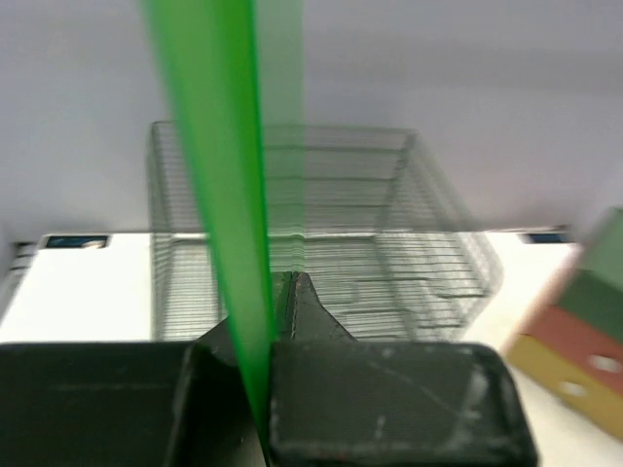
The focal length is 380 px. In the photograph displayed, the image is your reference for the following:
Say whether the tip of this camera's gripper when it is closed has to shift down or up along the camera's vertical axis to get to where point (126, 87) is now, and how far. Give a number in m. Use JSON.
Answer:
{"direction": "up", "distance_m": 0.232}

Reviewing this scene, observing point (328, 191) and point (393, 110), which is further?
point (328, 191)

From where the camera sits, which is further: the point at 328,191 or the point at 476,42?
the point at 328,191

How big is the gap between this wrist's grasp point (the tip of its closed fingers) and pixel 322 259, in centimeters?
58.6

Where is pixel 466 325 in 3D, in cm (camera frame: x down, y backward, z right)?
(15.0, -64.7, 27.7)

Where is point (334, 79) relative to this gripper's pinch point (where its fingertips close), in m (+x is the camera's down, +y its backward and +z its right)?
(-0.260, -0.436, 0.052)

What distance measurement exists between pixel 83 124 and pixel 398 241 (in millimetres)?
602

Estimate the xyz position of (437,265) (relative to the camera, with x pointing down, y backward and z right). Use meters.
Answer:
(0.055, -0.758, 0.265)

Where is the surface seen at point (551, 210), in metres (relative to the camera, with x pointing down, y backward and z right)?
(-0.062, -0.877, 0.573)

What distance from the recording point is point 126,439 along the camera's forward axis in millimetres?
29

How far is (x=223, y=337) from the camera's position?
3.27 inches

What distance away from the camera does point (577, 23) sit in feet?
1.921

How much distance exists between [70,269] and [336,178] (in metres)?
0.489

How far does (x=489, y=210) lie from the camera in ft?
2.760

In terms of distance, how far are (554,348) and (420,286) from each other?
0.760 ft

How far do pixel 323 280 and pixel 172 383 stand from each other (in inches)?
26.29

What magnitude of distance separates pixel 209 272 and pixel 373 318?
11.60 inches

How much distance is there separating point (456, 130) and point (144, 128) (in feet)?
1.737

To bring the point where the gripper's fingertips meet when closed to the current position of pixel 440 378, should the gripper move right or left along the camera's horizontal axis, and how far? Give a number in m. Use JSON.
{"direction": "right", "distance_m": 0.017}

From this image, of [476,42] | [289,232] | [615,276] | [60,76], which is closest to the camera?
[615,276]

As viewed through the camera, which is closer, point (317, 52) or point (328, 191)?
point (317, 52)

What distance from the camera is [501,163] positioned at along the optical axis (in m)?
0.755

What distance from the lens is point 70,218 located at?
0.678 metres

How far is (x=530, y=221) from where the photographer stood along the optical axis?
0.892 meters

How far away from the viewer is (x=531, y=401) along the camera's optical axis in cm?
56.7

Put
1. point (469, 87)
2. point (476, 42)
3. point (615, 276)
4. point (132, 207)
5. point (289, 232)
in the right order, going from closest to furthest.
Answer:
point (615, 276) → point (476, 42) → point (469, 87) → point (132, 207) → point (289, 232)

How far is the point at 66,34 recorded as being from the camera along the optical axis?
485 millimetres
